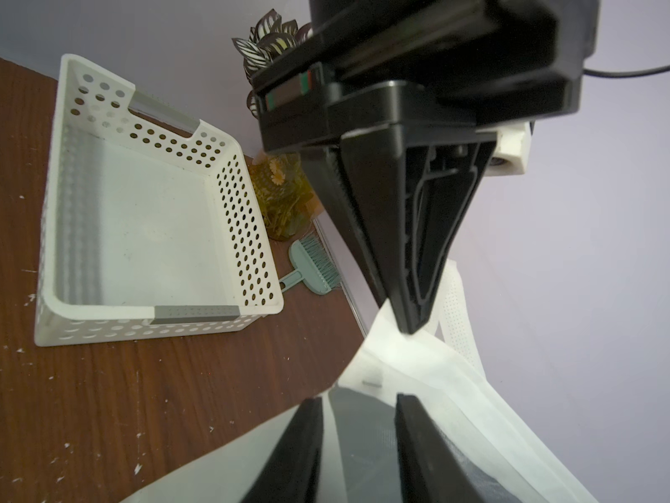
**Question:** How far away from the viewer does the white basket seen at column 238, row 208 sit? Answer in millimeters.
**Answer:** 468 millimeters

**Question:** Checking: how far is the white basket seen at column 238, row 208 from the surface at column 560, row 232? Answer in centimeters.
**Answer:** 52.5 centimeters

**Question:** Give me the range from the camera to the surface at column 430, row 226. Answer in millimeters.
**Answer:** 126 millimeters

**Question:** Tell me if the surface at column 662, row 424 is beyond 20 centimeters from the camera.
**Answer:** yes

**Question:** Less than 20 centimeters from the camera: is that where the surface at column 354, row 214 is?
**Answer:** yes

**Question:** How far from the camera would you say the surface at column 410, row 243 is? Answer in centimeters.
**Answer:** 10.0 centimeters

